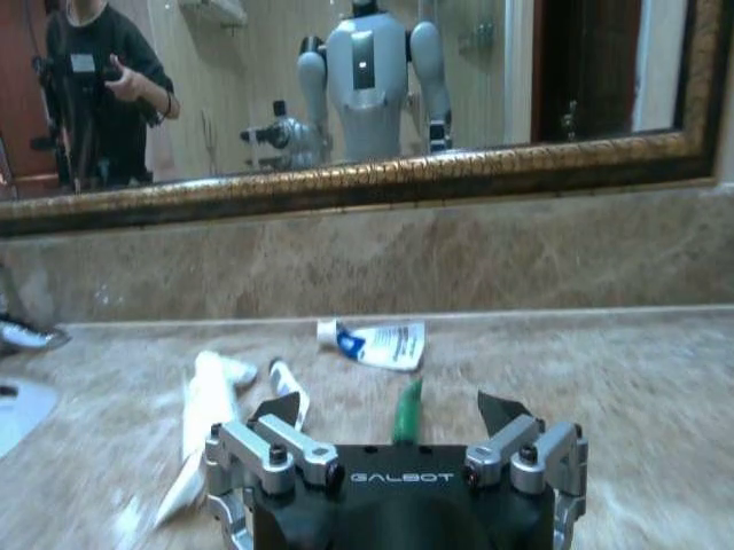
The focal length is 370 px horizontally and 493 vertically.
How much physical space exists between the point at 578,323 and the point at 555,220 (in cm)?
9.8

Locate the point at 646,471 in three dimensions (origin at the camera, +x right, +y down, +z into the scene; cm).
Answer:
(20.5, 10.5, 27.4)

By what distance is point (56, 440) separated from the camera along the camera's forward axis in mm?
358

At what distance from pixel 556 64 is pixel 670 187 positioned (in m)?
1.29

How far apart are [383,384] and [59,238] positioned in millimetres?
540

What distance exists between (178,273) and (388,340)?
0.33 meters

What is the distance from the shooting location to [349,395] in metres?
0.37

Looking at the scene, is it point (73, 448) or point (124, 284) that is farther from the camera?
point (124, 284)

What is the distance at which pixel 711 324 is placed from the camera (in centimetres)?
42.0

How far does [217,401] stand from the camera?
334 mm

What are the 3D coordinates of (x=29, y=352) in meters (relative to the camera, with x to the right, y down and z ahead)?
(-0.496, 0.075, 0.539)

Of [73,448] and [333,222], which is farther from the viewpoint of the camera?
[333,222]

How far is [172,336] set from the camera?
1.714ft

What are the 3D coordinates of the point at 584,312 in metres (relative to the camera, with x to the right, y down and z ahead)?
(0.267, 0.027, 0.463)

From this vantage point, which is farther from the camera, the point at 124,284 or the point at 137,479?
the point at 124,284

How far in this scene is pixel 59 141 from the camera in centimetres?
139.1

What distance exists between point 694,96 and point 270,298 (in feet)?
1.76

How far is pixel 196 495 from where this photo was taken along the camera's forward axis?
0.27m

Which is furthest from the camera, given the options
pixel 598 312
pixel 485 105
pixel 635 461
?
pixel 485 105

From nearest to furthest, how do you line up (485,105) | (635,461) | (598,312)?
(635,461), (598,312), (485,105)

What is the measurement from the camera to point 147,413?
380mm

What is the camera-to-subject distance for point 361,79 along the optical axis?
44.02 inches

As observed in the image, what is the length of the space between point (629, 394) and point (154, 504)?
0.41m
